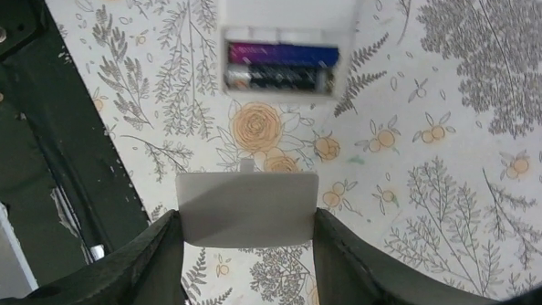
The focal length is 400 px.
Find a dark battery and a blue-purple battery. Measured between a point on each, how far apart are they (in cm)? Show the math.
Dark battery: at (279, 78), depth: about 16.0 cm
Blue-purple battery: at (250, 53), depth: about 15.5 cm
Gap in the image plane: about 1.5 cm
Depth gap = 16.0 - 15.5 = 0.5 cm
Straight-line distance = sqrt(gap in the image plane^2 + depth gap^2) = sqrt(1.5^2 + 0.5^2) = 1.6 cm
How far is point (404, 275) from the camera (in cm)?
7.9
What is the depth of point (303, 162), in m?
0.306
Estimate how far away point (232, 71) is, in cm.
15.9
